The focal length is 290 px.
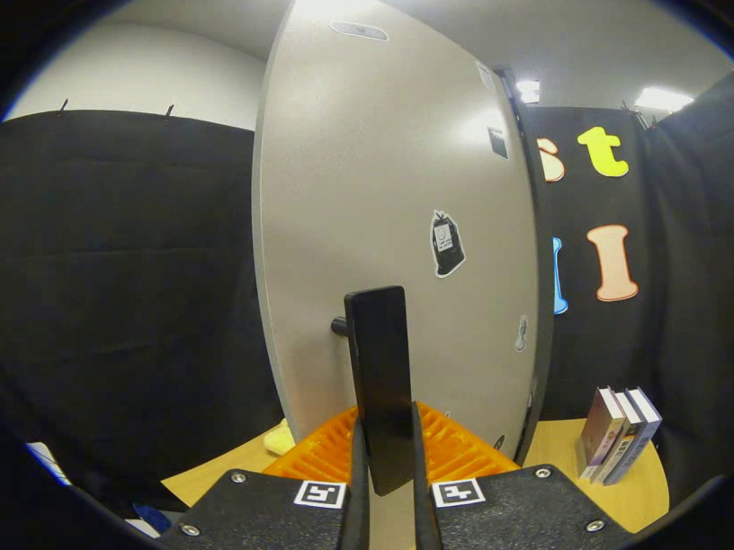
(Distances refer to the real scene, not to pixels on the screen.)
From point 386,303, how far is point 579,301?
1.103 m

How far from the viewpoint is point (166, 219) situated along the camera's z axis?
0.881 m

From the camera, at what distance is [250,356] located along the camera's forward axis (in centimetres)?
109.3

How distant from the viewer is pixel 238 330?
1075mm

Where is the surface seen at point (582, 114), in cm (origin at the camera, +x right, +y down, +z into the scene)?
(98.8, -89.5, 90.5)

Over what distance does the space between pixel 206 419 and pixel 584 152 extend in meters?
2.025

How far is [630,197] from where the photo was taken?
798mm

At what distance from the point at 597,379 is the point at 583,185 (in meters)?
0.912

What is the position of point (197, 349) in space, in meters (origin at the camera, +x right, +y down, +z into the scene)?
(-0.642, 0.310, 0.942)

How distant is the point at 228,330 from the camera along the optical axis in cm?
104.7

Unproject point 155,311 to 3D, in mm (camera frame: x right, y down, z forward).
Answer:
(-752, 139, 836)

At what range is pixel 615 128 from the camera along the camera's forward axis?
807 millimetres

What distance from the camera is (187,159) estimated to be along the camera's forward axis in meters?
0.927

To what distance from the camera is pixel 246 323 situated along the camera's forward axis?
3.604 ft

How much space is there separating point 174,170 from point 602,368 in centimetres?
186.0

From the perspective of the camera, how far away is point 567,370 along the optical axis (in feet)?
2.925

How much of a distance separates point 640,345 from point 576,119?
1.183 meters

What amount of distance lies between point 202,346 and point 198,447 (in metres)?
0.495
